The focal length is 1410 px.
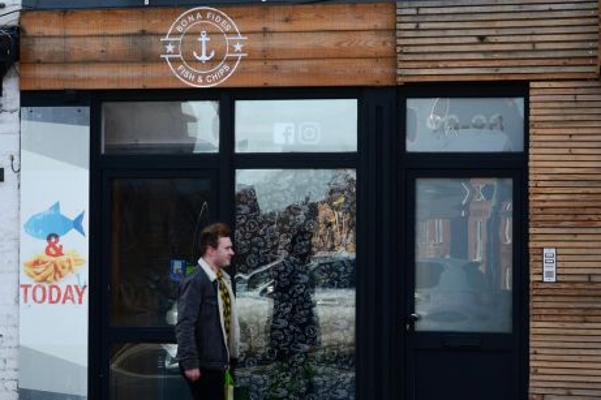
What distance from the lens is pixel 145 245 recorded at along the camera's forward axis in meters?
11.7

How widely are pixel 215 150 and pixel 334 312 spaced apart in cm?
164

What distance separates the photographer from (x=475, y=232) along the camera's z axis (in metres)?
11.2

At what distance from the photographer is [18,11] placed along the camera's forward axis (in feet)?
38.3

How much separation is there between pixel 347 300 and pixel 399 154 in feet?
4.06

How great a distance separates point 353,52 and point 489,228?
1753 millimetres

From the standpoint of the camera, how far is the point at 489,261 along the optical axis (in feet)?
36.6

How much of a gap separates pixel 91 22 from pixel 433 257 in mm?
3369

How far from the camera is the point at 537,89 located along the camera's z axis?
10.9m

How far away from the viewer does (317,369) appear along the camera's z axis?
11.3m

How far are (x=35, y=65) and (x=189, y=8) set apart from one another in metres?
1.38

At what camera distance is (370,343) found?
1111 cm

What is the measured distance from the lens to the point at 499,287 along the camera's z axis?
11144 mm

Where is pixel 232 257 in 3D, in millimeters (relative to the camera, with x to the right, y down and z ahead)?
(-524, 444, 10883)

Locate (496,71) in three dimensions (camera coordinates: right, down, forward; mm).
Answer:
(1507, -995, 10931)

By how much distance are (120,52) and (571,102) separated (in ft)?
11.9

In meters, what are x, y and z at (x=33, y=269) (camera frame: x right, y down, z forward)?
(-2.21, 0.57, 11.58)

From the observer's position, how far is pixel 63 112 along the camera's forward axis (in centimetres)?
1158
